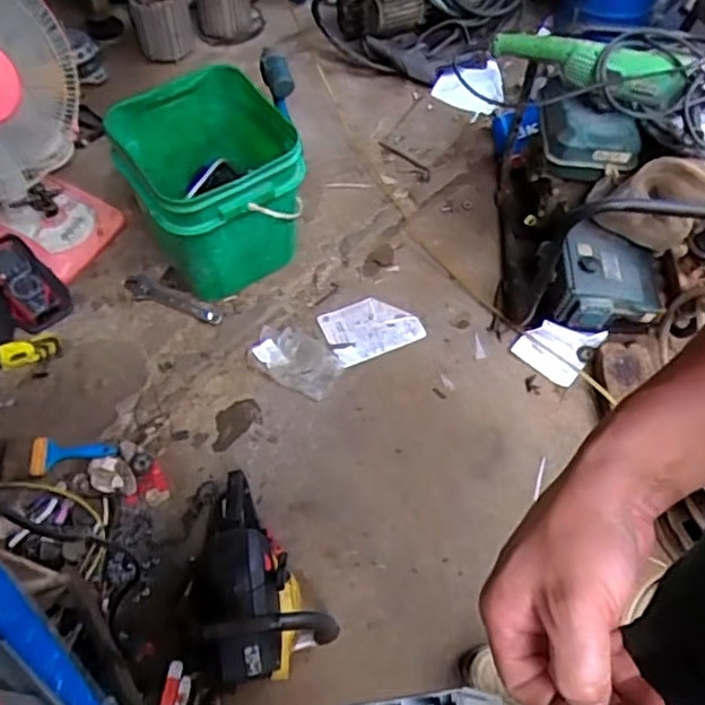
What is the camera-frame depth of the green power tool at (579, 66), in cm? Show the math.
Edge pixels: (492, 53), (684, 83)
True size parallel to the image plane ≈ 39.2 cm
Size in pixels = √((684 − 492)² + (83 − 53)²) = 194 px
Focal length ≈ 660 px
Distance = focal length × true size ÷ size in pixels = 660 × 39.2 ÷ 194 = 133.4 cm
